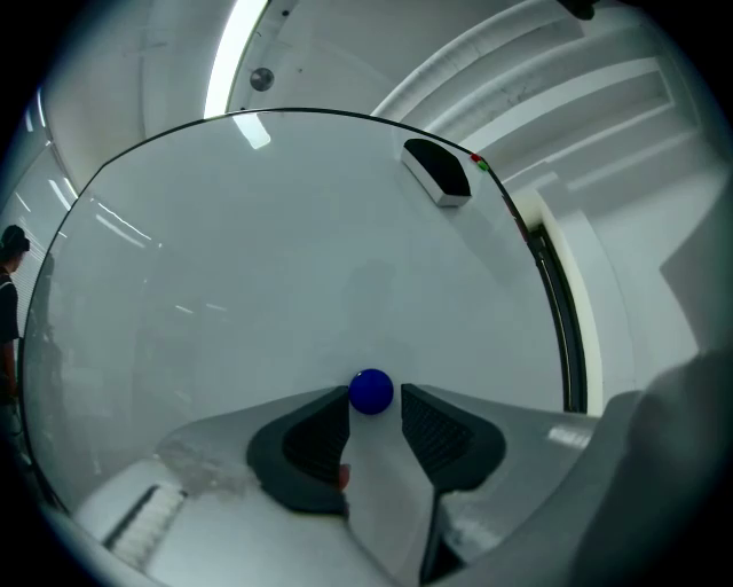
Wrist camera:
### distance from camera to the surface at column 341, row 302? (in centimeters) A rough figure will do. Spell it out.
Thirteen centimetres

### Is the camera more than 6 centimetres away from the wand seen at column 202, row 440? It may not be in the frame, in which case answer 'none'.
none

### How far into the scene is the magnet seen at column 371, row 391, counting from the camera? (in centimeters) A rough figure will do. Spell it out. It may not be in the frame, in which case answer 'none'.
Ten centimetres

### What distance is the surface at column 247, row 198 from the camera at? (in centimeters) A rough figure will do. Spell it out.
Fourteen centimetres

